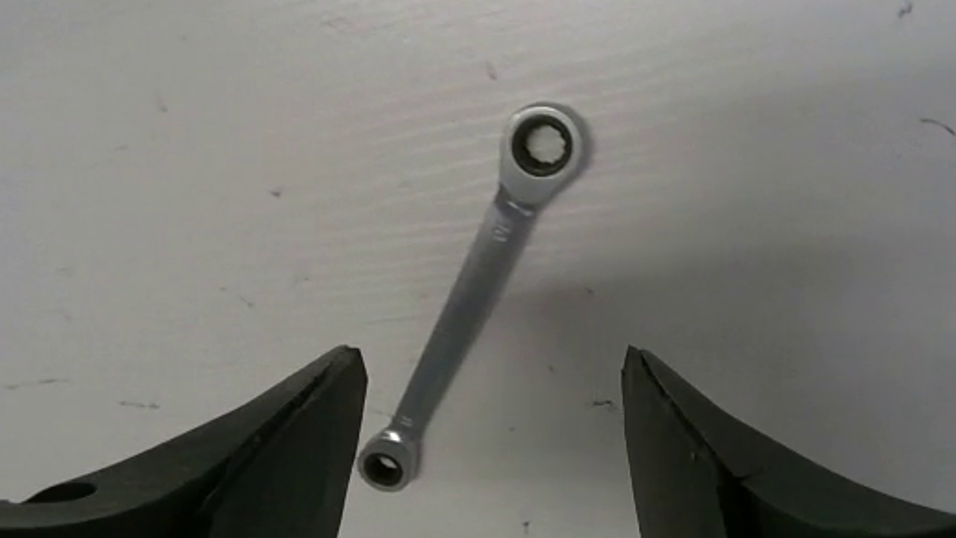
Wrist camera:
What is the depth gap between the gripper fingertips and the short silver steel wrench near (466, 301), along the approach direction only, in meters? Still 0.050 m.
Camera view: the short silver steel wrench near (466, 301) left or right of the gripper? Going by the photo, left.
